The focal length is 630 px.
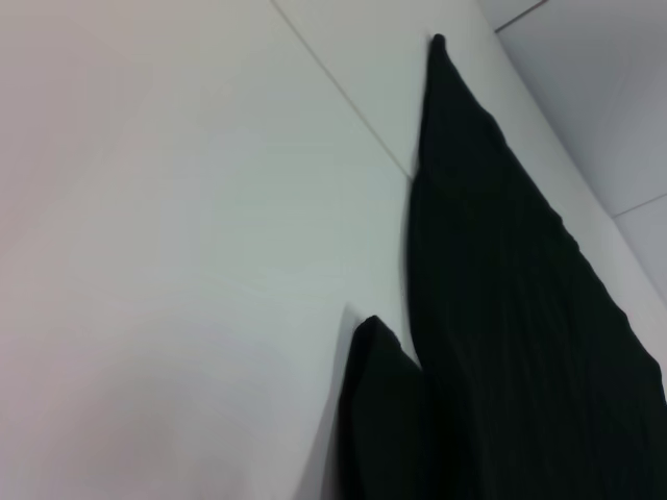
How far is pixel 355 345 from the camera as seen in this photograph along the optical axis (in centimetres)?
28.4

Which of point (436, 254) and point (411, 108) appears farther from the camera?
point (411, 108)

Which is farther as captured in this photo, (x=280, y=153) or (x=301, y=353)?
(x=280, y=153)

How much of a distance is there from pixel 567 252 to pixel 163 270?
0.54 meters

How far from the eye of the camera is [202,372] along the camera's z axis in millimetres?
204

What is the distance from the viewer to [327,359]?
0.860 ft

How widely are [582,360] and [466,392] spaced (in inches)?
10.93

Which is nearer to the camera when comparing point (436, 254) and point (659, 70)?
point (436, 254)

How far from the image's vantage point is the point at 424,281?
363 millimetres

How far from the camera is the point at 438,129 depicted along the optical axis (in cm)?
50.0

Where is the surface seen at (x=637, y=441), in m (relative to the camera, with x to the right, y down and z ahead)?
(0.284, 0.171, 0.587)

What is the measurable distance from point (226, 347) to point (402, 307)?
141 millimetres

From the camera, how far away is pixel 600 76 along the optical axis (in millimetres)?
914

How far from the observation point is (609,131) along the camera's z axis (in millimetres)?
961

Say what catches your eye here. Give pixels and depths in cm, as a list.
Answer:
- table [188,259]: 22.0 cm
- shirt [500,314]: 44.2 cm

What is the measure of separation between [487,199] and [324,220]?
25.9 centimetres

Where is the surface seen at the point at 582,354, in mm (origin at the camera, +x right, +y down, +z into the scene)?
(222, 87, 556)

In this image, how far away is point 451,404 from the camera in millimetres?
309
